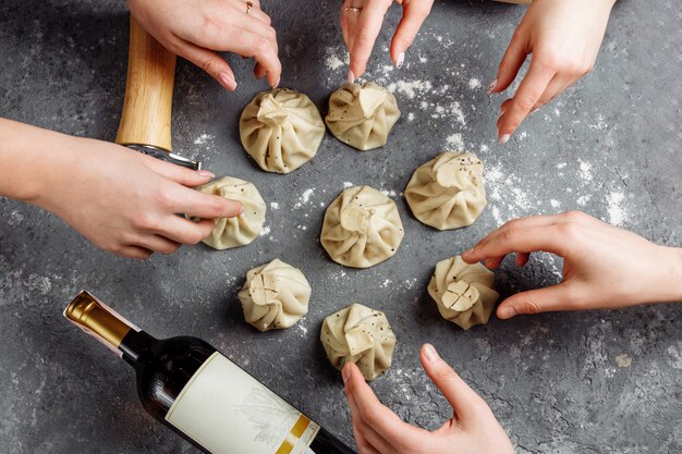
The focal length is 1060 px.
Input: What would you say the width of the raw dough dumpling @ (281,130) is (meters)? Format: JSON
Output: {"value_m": 0.076}
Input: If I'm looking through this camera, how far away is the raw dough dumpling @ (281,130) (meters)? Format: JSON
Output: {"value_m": 0.959}
